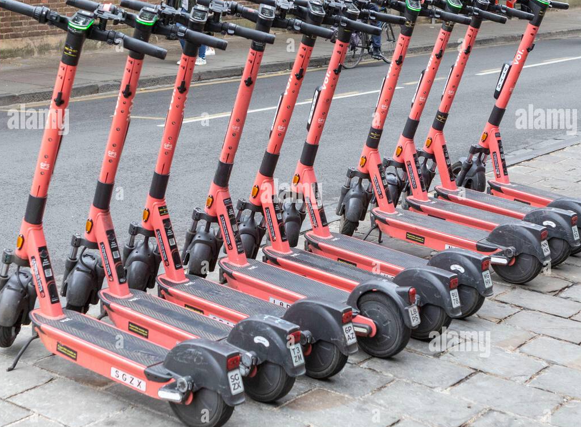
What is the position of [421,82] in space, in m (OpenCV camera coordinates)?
(0.94, -0.94, 6.83)

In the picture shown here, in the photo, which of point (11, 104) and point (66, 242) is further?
point (11, 104)

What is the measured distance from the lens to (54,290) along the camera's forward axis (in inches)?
182

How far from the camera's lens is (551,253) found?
603cm

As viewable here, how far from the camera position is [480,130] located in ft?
36.9

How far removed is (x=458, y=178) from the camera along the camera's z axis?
7.33m

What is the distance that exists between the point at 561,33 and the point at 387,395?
2154 cm

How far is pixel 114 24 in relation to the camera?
14.9ft

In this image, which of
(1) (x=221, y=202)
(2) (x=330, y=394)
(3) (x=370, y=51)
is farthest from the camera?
(3) (x=370, y=51)

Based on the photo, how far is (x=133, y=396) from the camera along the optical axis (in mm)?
4221

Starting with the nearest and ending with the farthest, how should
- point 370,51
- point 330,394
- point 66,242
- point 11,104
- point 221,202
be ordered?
point 330,394 → point 221,202 → point 66,242 → point 11,104 → point 370,51

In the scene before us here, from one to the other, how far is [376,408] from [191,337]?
92 centimetres

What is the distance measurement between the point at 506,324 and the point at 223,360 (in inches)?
79.1

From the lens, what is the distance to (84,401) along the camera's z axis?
13.6 feet

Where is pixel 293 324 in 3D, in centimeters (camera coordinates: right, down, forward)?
(1, 49, 419)

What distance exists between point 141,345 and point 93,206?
936mm

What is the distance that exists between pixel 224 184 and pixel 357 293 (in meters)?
1.18

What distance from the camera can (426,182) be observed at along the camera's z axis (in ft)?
23.0

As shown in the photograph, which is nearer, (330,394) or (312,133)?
(330,394)

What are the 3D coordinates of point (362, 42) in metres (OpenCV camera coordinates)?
(1.33, -3.15, 17.48)

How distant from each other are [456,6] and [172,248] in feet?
9.01

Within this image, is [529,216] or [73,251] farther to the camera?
[529,216]

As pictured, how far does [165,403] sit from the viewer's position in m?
4.16
